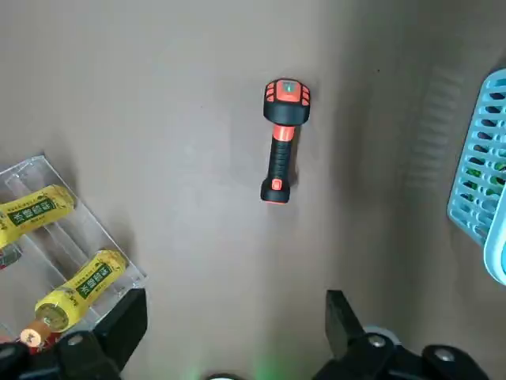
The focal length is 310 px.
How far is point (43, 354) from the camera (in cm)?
9.8
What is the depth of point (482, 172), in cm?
45.6
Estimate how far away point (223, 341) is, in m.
0.66
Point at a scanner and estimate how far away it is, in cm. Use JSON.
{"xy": [278, 142], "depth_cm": 47.0}
